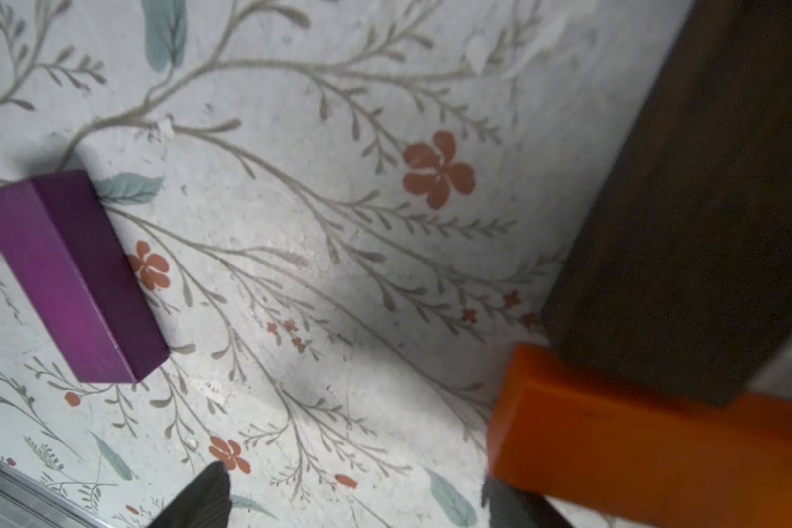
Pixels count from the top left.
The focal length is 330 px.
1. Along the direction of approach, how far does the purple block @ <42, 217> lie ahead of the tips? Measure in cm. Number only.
2.1
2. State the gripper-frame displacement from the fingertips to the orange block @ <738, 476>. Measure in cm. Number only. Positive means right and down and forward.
[7.1, -3.0, -2.0]
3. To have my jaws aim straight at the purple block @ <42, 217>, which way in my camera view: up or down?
up
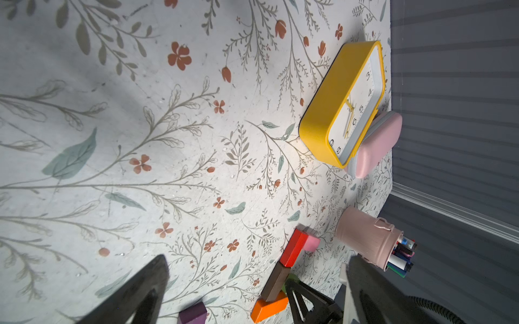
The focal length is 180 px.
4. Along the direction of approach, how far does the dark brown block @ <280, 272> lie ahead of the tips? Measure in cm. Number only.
12.9
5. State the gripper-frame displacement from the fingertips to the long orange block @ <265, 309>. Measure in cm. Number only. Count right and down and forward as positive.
[1.1, 25.6, 10.4]
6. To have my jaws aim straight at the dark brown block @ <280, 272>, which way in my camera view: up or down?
down
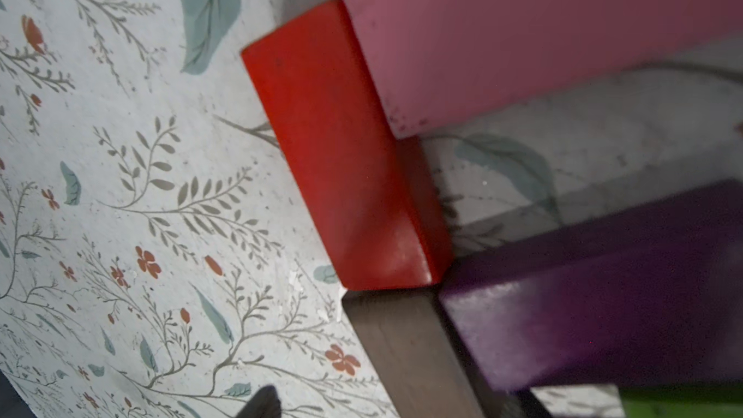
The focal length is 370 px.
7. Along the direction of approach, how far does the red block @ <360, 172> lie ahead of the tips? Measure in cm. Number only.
1.2
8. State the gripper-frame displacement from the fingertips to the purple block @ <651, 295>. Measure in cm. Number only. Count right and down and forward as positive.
[4.5, -4.3, -1.0]
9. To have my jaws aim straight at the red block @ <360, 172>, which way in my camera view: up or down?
up
